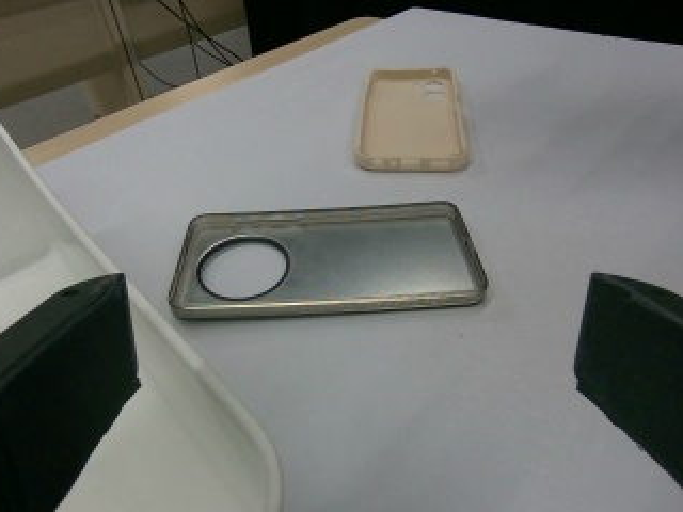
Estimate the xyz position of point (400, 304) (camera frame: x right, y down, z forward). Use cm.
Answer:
(3.0, 2.5, 24.5)

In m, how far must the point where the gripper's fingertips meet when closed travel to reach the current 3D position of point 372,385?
0.110

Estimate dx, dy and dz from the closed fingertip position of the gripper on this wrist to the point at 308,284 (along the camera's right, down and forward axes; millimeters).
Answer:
(-22, 9, 146)

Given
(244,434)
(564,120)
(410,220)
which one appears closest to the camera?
(244,434)

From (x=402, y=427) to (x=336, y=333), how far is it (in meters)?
0.058

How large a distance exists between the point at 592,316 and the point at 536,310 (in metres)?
0.162

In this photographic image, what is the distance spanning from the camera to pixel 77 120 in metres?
2.045

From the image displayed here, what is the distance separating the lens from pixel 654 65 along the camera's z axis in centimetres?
44.9

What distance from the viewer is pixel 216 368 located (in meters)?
0.221

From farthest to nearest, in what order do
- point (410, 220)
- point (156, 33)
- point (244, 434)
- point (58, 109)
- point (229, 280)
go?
point (58, 109) → point (156, 33) → point (410, 220) → point (229, 280) → point (244, 434)

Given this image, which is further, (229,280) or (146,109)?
(146,109)

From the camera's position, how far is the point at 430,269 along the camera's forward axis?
265 millimetres

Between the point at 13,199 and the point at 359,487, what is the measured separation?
24.6 cm

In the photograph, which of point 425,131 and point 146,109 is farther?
point 146,109

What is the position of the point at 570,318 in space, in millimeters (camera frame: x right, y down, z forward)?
(114, 32, 237)

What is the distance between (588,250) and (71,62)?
1.662 meters

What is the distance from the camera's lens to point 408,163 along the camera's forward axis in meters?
0.342

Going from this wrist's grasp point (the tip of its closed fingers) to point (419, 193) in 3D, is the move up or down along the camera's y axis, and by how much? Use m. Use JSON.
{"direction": "up", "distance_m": 0.051}

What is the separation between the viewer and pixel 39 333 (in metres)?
0.064

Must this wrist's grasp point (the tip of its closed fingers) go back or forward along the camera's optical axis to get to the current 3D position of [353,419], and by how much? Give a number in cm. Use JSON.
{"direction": "forward", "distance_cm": 8.5}

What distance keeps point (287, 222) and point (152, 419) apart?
0.478 ft

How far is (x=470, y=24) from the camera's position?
572 mm

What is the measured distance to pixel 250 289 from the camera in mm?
261

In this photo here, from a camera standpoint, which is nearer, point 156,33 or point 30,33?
point 30,33

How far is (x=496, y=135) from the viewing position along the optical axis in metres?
0.378

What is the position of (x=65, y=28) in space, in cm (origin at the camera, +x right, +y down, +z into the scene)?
(-85.5, -70.4, 138.1)
